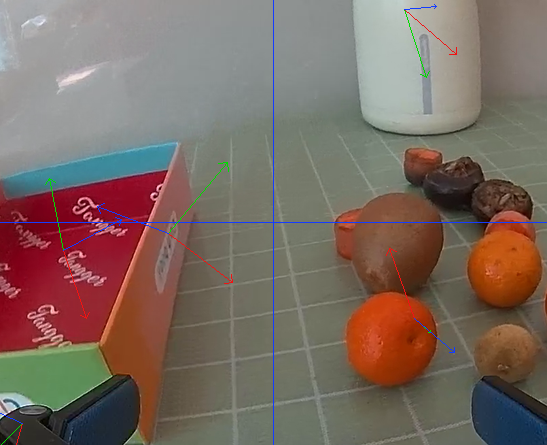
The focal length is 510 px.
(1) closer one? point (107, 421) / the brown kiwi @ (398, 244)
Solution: point (107, 421)
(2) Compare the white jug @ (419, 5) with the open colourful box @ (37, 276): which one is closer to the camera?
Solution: open colourful box
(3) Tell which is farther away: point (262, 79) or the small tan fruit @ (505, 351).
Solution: point (262, 79)
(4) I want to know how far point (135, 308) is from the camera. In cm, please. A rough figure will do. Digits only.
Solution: 21
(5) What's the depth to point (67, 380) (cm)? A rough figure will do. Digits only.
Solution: 17
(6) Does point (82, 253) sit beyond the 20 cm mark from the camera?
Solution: yes
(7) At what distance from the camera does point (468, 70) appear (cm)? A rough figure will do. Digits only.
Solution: 45
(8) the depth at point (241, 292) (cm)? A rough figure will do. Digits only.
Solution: 29
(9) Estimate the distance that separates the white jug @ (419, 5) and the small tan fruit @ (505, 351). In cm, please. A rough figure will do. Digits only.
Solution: 35
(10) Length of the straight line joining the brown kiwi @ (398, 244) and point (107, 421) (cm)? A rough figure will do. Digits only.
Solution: 17
